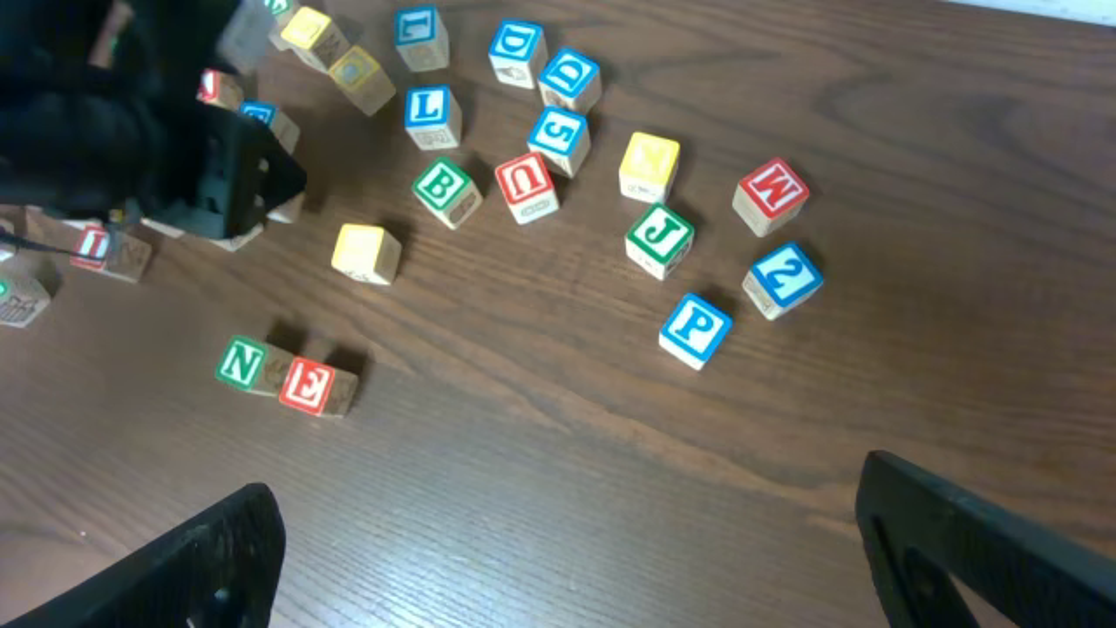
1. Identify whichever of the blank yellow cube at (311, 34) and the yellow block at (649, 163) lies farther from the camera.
The blank yellow cube is further away.
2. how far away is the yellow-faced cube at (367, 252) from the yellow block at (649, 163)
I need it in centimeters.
I'd say 18.6 centimeters.
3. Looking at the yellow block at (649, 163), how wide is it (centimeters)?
Maybe 3.0 centimeters.
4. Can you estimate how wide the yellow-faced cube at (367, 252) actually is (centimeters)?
I'd say 3.9 centimeters.
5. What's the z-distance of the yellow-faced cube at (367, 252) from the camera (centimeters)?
It's 36.1 centimeters away.
